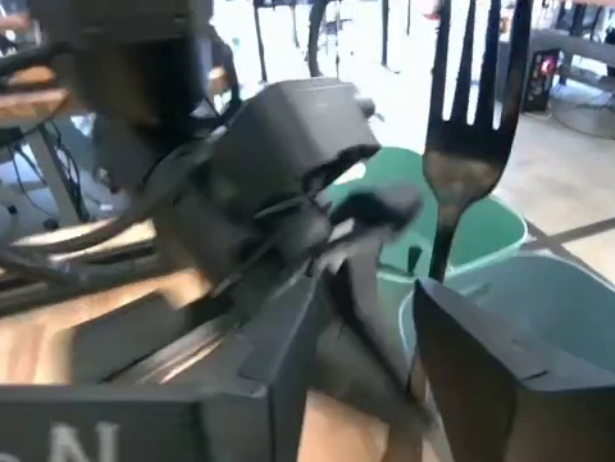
[request] From where this photo was taken, how far away is the point at (390, 227) (m)? A rough figure will do. Digits only.
[reply] 0.2
[request] which one closer to camera, the point at (13, 141) or the point at (481, 265)?
[reply] point at (481, 265)
[request] From this vantage point, how far off is the point at (53, 119) (m)? A rough figure will do. Digits only.
[reply] 1.5
[request] How far is the point at (349, 50) from me, looking through this camera (m)? A rough figure will do. Digits only.
[reply] 4.4
[request] Which is the closer of the two, the point at (123, 99) or the point at (37, 135)?
[reply] point at (123, 99)
